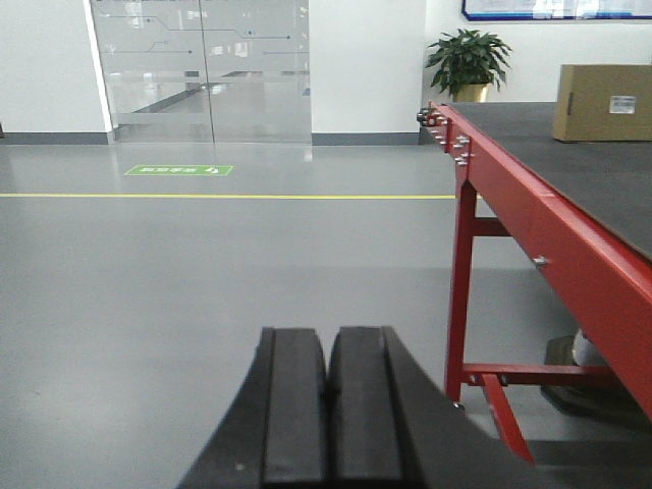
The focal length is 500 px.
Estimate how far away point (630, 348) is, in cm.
47.0
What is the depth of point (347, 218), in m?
2.73
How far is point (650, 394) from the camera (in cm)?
43.7
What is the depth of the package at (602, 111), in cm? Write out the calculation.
Physical size ≈ 14.8 cm
Opposite edges: (602, 64), (602, 141)
Size in the image = 141 - 64 = 77 px
Distance = focal length · physical size / size in the image = 500 · 14.8 / 77 = 96.1 cm
